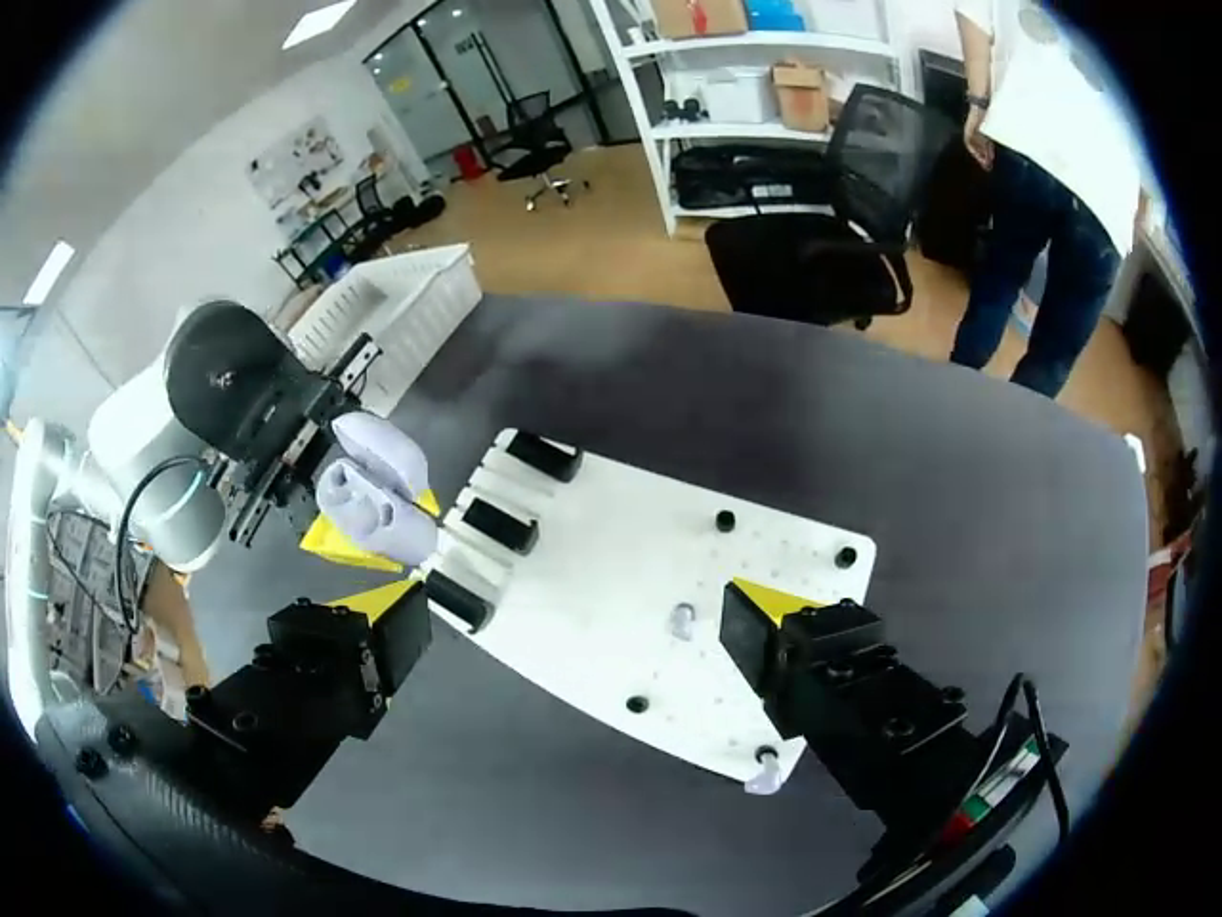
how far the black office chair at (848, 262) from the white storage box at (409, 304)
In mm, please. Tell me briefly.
Roughly 1021 mm in a straight line.

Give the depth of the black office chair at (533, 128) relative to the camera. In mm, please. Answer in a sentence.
The camera is 2099 mm from the black office chair at (533, 128).

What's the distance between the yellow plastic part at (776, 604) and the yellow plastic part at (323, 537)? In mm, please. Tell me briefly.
Around 158 mm, point to point.

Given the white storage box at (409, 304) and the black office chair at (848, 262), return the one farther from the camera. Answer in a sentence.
That would be the black office chair.

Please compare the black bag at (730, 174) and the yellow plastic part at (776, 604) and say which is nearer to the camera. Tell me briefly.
Going with the yellow plastic part.

